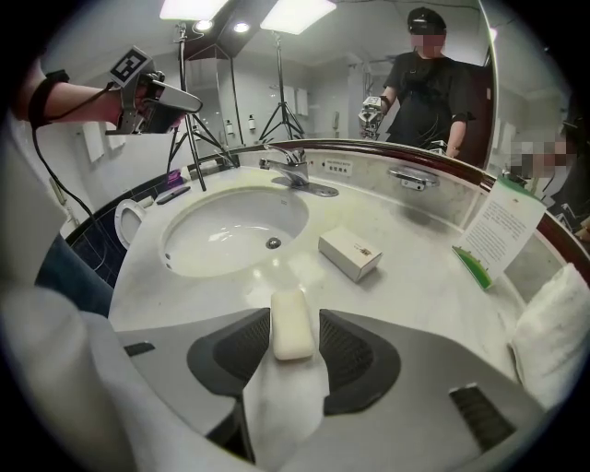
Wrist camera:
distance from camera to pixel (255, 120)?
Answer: About 48 inches.
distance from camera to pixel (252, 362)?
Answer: About 3 inches.
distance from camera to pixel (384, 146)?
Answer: About 10 inches.
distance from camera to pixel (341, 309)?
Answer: About 5 inches.
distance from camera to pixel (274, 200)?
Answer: About 17 inches.
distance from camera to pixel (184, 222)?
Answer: About 14 inches.
